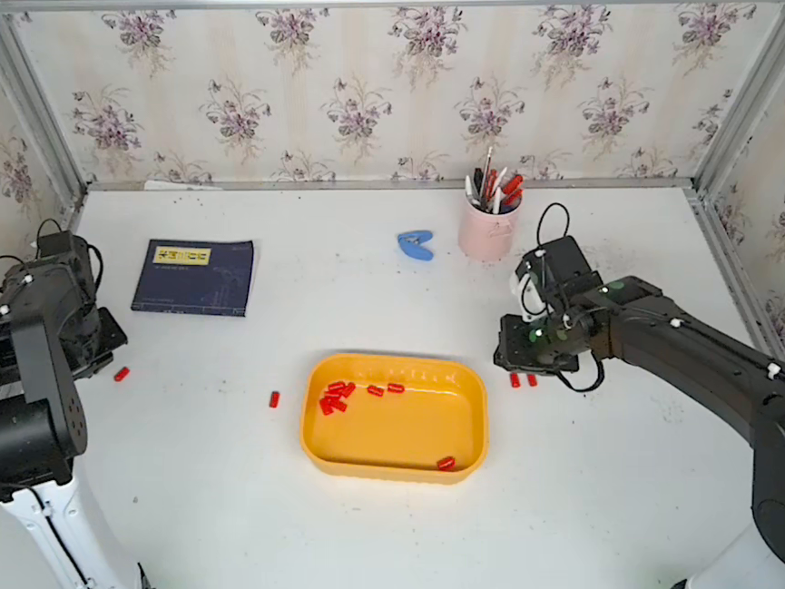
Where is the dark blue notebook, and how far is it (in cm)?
(175, 273), 107.8 cm
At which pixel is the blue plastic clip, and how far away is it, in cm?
(412, 241), 112.8 cm
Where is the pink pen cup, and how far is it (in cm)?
(484, 237), 107.7 cm
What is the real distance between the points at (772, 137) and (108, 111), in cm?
112.9
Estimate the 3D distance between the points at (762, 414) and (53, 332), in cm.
55.0
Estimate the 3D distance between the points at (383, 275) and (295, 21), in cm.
42.8
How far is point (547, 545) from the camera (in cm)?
84.0
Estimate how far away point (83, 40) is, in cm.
103.7
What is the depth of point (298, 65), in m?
1.087
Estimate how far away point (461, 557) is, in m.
0.834
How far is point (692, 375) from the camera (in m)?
0.561
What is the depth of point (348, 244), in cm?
113.7
